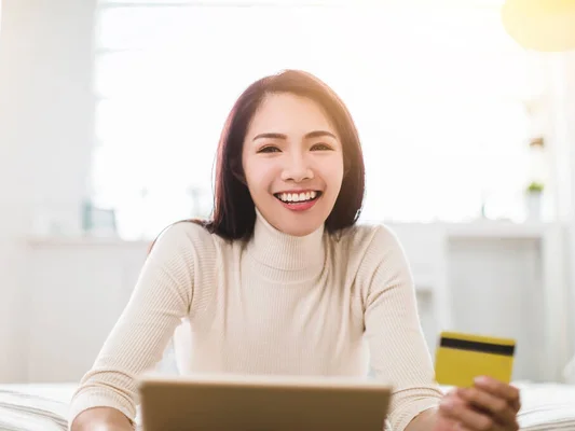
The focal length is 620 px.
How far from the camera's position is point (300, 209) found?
1195 mm

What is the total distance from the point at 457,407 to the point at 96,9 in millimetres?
3016

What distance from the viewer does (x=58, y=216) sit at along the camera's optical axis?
3.01m

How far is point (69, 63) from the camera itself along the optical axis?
10.2 feet

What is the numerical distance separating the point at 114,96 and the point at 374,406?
2911mm

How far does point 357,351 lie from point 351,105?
80.6 inches

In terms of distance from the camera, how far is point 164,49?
3.24 m

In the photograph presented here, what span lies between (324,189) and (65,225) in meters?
2.12

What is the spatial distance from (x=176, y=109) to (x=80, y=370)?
4.47ft

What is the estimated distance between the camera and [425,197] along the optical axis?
3.13m

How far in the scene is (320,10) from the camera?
3236 mm

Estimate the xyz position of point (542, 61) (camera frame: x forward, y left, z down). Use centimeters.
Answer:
(312, -128, -77)

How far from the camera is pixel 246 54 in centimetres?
323

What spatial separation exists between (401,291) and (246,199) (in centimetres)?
38

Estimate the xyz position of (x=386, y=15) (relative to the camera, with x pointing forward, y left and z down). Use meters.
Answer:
(3.16, -0.50, -1.01)

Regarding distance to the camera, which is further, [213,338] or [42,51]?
[42,51]

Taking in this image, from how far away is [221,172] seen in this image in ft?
4.28

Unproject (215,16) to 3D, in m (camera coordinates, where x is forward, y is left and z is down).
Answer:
(3.25, 0.38, -1.04)

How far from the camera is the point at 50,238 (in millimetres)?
2800
